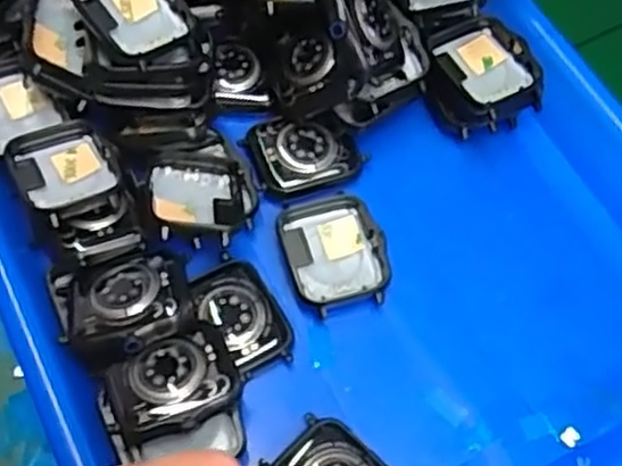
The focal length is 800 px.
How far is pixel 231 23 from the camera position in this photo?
34.1 cm

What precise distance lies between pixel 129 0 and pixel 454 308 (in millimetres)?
177

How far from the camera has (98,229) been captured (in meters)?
0.29

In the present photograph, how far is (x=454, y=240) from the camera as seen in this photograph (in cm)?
33.1

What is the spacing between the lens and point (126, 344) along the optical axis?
0.27 meters

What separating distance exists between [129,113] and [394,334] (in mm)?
136

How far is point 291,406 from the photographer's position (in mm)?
289

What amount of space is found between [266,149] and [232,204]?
31mm

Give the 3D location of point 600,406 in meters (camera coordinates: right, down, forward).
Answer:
(0.105, 0.063, 0.297)

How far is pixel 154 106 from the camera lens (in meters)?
0.32

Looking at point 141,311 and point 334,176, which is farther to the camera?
point 334,176

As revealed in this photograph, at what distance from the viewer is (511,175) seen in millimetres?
340

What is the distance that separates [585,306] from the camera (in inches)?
12.48

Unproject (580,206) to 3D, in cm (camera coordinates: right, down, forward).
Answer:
(10.9, -1.1, 33.1)

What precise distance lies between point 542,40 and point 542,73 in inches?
0.61

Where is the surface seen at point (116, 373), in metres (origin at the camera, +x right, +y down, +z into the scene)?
(-0.067, 0.049, 0.275)

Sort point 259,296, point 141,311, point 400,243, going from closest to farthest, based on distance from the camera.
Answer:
point 141,311, point 259,296, point 400,243

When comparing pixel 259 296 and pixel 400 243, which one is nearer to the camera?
pixel 259 296

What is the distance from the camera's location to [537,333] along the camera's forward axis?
31.5 cm

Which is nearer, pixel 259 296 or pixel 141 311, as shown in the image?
pixel 141 311

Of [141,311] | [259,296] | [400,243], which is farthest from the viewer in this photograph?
[400,243]

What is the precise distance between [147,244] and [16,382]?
6.9cm

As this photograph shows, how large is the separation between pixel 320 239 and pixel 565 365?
0.343 feet
